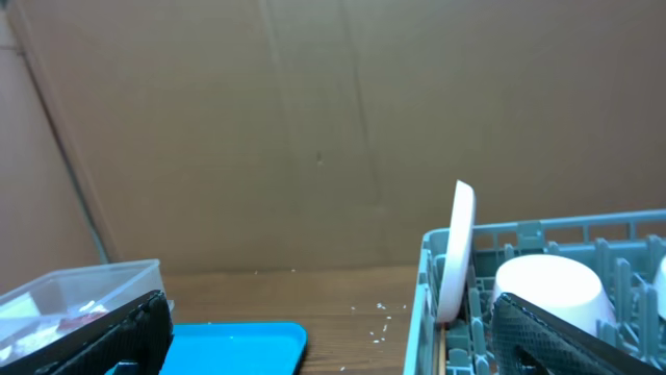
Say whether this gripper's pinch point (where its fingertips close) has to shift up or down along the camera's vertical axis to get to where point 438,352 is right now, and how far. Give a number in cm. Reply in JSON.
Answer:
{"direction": "down", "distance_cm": 15.6}

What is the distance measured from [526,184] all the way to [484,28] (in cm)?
25.4

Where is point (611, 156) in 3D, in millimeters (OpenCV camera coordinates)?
(419, -43, 497)

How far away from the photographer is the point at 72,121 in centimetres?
85.1

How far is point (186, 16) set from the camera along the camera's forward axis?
655 millimetres

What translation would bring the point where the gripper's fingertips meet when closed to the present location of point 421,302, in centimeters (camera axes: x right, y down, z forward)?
(9.9, 9.1, 26.7)

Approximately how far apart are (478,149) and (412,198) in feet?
0.457

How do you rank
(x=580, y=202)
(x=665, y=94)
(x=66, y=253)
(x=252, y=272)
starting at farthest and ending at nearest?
1. (x=66, y=253)
2. (x=252, y=272)
3. (x=580, y=202)
4. (x=665, y=94)

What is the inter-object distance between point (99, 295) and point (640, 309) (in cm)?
91.2

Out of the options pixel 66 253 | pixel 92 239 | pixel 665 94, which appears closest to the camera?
pixel 665 94

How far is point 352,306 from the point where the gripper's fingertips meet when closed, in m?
0.495

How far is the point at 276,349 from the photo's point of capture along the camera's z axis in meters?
0.490

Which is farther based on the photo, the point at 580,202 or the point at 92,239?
the point at 92,239

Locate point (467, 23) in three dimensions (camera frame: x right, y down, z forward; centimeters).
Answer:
(20.9, -24.6, 50.8)

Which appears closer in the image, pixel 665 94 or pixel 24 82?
pixel 665 94

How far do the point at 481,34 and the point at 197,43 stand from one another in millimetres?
520

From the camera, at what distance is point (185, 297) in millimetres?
739

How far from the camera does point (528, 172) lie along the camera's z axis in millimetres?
540

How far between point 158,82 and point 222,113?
0.167 metres

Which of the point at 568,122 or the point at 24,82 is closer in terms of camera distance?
the point at 568,122

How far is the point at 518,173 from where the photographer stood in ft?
1.789

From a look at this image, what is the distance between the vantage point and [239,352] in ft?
1.652

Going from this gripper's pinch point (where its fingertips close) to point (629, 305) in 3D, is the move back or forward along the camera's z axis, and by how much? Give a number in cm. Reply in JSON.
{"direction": "forward", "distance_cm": 28.6}

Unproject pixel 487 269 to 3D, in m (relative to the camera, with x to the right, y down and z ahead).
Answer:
(0.242, 0.128, 0.516)

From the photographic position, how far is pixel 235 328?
547 mm

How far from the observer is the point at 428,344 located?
1.136 ft

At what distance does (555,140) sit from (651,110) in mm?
118
